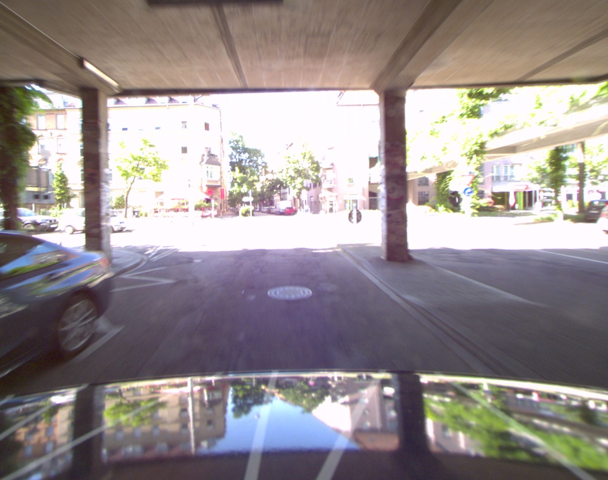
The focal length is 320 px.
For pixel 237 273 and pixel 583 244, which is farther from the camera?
pixel 583 244

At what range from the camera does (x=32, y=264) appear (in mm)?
3010

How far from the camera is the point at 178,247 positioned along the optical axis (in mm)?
12710

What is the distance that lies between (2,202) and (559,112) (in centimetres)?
2109

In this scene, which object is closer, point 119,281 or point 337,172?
point 119,281

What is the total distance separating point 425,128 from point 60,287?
26.2 metres

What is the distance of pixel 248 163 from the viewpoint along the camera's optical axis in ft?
187

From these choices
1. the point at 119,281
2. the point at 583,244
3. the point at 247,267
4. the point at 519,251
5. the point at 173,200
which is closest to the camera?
the point at 119,281

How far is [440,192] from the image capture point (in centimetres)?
3501

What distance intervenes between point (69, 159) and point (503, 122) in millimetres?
50463

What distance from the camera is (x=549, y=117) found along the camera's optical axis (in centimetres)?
1417

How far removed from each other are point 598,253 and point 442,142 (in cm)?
1225

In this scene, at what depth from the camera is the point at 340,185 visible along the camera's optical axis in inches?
1743

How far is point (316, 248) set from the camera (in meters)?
12.2

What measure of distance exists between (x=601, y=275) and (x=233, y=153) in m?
56.6

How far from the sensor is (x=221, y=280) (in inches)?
289

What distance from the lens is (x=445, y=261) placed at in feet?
31.9

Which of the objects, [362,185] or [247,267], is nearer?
[247,267]

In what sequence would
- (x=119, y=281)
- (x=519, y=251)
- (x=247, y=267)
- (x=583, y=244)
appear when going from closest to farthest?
(x=119, y=281) < (x=247, y=267) < (x=519, y=251) < (x=583, y=244)

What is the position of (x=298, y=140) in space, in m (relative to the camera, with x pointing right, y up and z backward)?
(-0.93, 13.85, -43.11)

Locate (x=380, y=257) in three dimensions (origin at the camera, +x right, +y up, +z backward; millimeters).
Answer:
(2154, -475, -9482)

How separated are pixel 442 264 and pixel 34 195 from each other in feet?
43.3

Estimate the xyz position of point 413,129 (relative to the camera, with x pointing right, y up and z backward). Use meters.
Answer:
(9.79, 10.15, -29.06)
